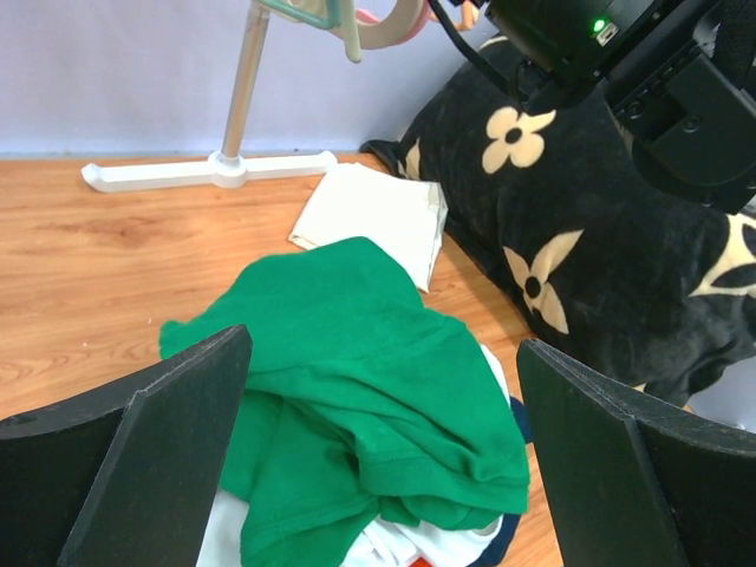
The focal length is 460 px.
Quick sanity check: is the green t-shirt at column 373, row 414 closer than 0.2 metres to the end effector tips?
yep
